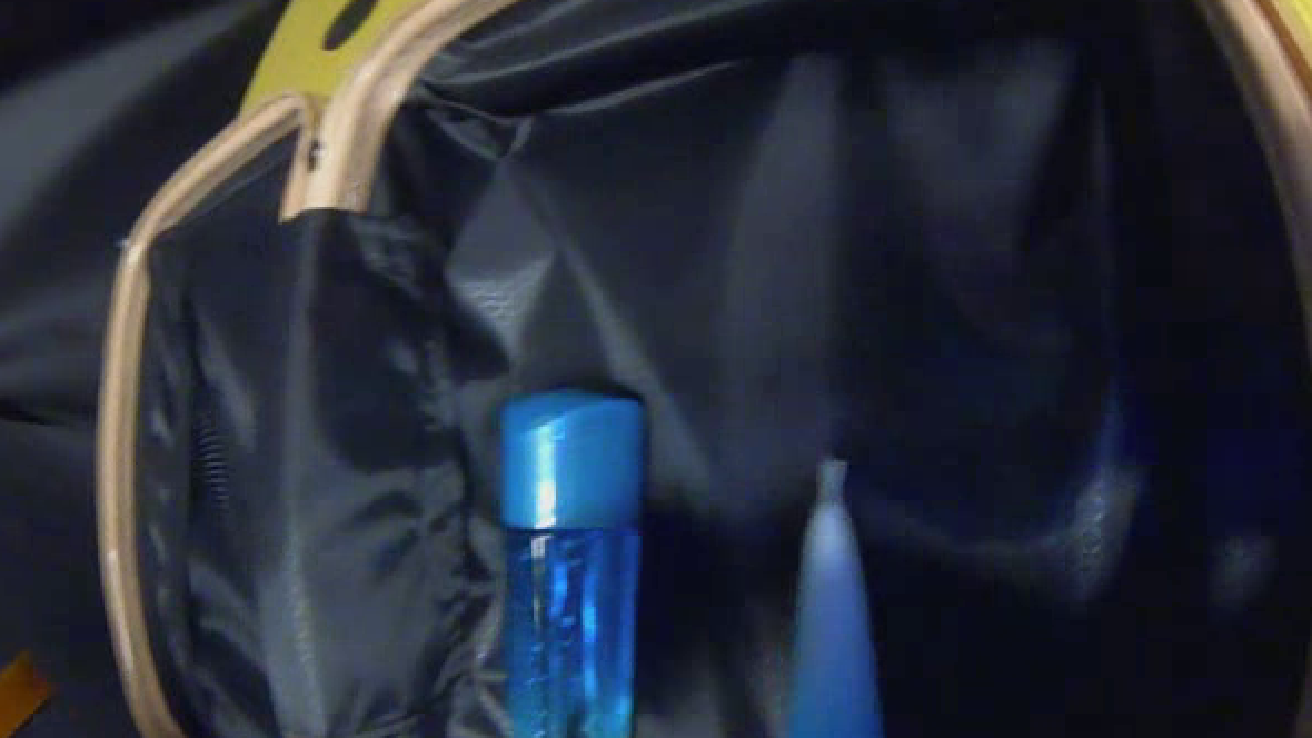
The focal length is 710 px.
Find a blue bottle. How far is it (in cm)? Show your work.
Pixel: (572, 465)
Endpoints: (505, 581), (637, 581)
Apparent span = 637 − 505 = 132 px
Real span ≈ 3.4 cm
Distance from the camera = focal length × real span / apparent span = 710 × 3.4 / 132 = 18.3 cm
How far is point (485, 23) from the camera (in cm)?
15.3
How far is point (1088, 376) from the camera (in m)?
0.14
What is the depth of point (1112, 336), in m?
0.14
